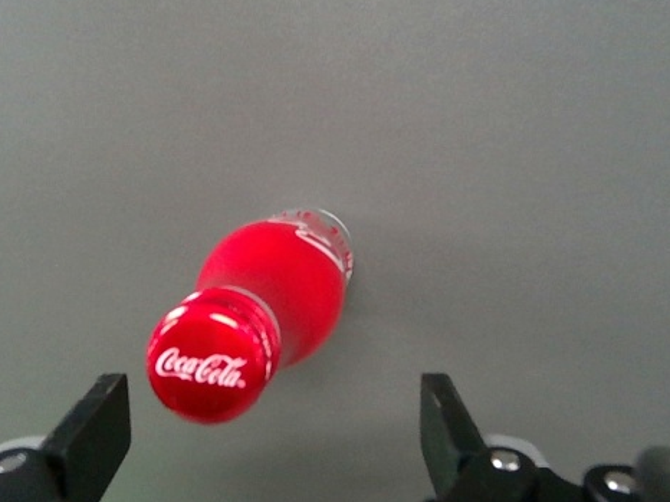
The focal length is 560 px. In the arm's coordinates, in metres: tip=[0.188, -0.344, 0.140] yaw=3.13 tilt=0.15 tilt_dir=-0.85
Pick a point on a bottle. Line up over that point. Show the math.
Bottle: at (265, 304)
Going straight down, the gripper lands at: (315, 290)
Error right in the picture ~ 0.003 m
Error up in the picture ~ 0.027 m (measured parallel to the ground, though from here the point appears below the landing spot)
Picture right, in the arm's axes = (cos(yaw), sin(yaw)) = (cos(3.13), sin(3.13)) = (-1.000, 0.012)
Picture up, in the arm's axes = (-sin(yaw), cos(yaw)) = (-0.012, -1.000)
Move = error right * picture right + error up * picture up = 0.003 * (-1.000, 0.012) + 0.027 * (-0.012, -1.000) = (-0.003, -0.027) m
Goal = tip + move = (0.188, -0.344) + (-0.003, -0.027) = (0.185, -0.371) m
Length of the move = sqrt((-0.003)**2 + (-0.027)**2) = 0.027 m
Lined up before the move (within 0.02 m)? 0.027 >= 0.02, so no
